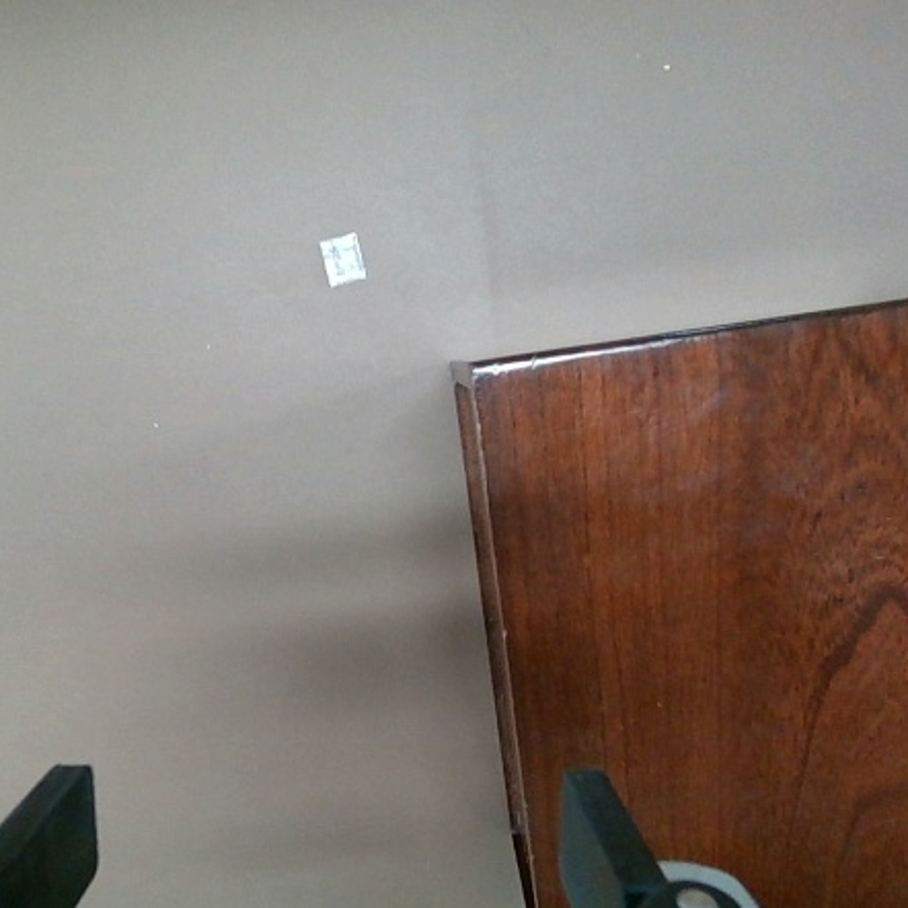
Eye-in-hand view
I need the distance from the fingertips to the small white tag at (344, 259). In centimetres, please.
41.3 cm
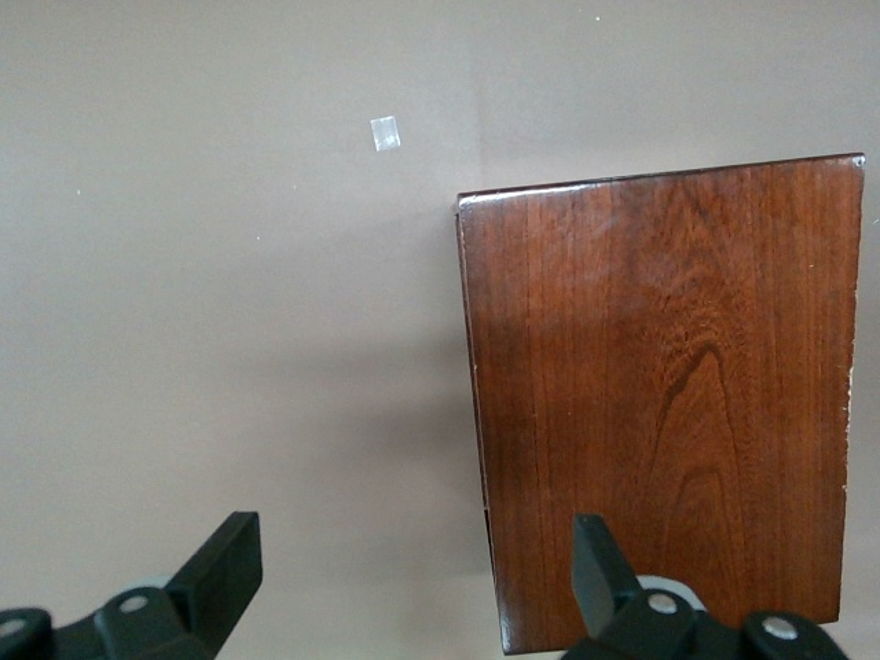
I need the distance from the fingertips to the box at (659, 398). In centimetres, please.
25.3 cm
